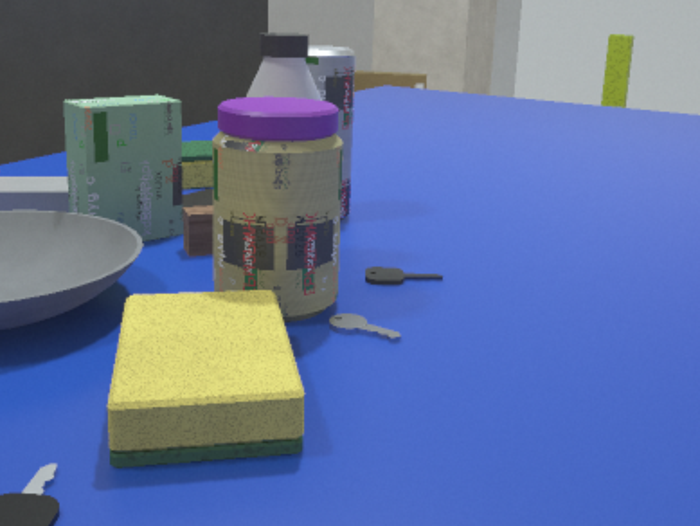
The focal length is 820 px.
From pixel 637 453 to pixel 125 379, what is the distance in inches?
8.25

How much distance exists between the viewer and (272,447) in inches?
12.95

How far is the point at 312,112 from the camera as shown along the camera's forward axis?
424 mm

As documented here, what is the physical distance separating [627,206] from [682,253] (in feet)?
0.438

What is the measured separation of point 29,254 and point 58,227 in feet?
0.080

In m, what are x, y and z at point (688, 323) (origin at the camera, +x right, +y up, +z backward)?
(0.195, -0.034, -0.475)

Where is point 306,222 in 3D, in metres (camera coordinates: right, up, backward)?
(-0.023, 0.022, -0.436)

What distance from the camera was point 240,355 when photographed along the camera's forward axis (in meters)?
0.353

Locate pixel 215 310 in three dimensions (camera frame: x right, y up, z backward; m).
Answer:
(-0.065, -0.023, -0.399)

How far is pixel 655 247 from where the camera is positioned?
0.613 m

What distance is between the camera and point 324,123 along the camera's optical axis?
1.409ft

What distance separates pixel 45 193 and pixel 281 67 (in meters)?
0.223

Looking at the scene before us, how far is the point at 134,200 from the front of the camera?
0.569m

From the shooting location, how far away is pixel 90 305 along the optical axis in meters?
0.471

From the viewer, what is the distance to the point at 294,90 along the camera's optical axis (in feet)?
1.603

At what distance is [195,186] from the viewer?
73.1cm
